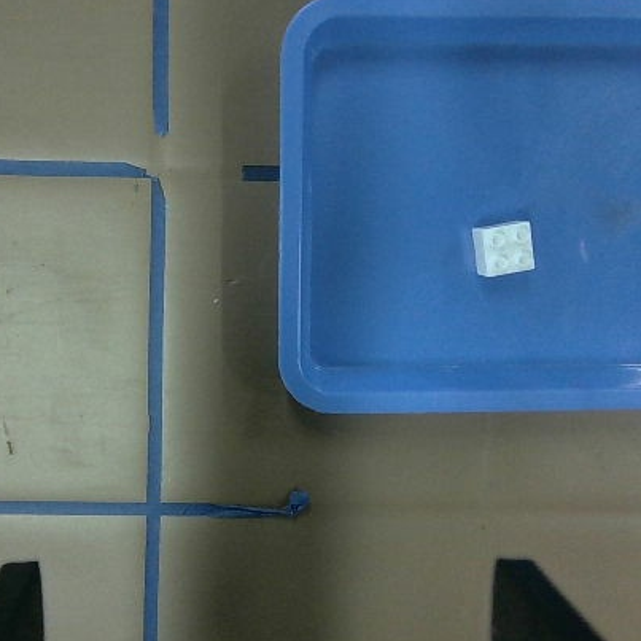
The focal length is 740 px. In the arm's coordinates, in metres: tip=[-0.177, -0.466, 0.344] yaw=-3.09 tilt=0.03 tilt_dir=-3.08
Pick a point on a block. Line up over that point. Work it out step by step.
Block: at (505, 252)
Going straight down, the gripper lands at: (219, 329)
Gap right in the image ≈ 0.189 m
Gap up in the image ≈ 0.050 m
Image right, in the arm's axes = (cos(yaw), sin(yaw)) = (cos(-3.09), sin(-3.09)) = (-0.999, -0.052)
Image up, in the arm's axes = (-sin(yaw), cos(yaw)) = (0.052, -0.999)
Move = gap right * image right + gap up * image up = 0.189 * (-0.999, -0.052) + 0.050 * (0.052, -0.999) = (-0.186, -0.060) m
Target = tip + move = (-0.177, -0.466) + (-0.186, -0.060) = (-0.363, -0.526) m
Length of the move = sqrt((-0.186)^2 + (-0.060)^2) = 0.195 m
Lined up before moving (within 0.02 m)? 0.195 >= 0.02, so no
